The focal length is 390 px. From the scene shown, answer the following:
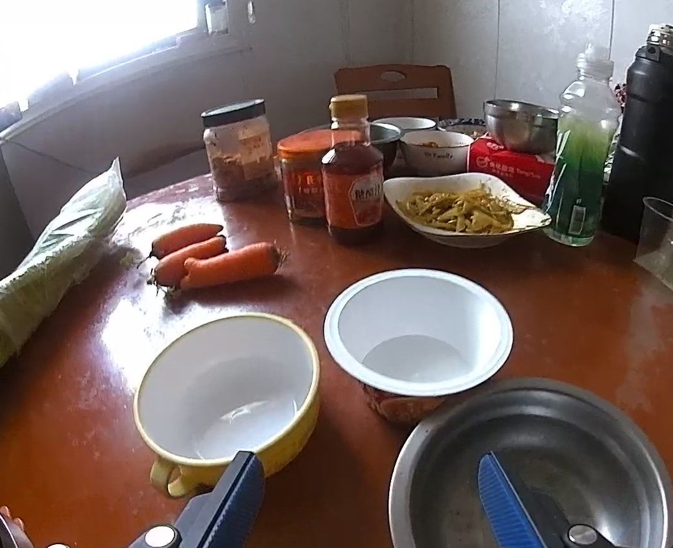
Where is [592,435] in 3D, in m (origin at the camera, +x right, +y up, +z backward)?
(0.141, -0.083, -0.166)

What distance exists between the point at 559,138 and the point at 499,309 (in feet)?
0.828

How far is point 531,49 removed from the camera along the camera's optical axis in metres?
0.874

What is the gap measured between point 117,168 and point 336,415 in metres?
0.501

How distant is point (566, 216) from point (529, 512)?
1.263 ft

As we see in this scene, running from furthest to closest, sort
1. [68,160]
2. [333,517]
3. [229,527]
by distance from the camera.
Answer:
[68,160] > [333,517] > [229,527]

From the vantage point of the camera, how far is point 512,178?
46.3 cm

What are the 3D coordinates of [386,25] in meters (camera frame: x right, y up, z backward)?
(0.161, 0.997, -1.305)

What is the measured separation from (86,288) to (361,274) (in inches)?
13.31

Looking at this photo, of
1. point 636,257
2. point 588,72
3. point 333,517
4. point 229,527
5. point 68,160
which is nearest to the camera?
point 229,527

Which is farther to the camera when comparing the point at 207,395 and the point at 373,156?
the point at 373,156

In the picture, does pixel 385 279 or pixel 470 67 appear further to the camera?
pixel 470 67

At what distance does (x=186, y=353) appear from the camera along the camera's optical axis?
9.35 inches

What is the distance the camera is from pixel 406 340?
271mm

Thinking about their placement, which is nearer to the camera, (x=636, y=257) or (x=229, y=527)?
(x=229, y=527)

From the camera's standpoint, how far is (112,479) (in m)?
0.201

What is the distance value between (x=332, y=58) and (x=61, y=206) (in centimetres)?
108.6

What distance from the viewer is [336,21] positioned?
1.232 meters

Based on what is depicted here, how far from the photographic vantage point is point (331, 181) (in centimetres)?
37.8

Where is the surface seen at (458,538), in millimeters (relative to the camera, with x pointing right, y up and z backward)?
(59, -129, -153)

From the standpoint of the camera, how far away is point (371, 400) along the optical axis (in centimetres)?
22.2

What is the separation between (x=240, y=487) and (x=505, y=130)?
496mm

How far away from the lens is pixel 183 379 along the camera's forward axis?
23.1cm
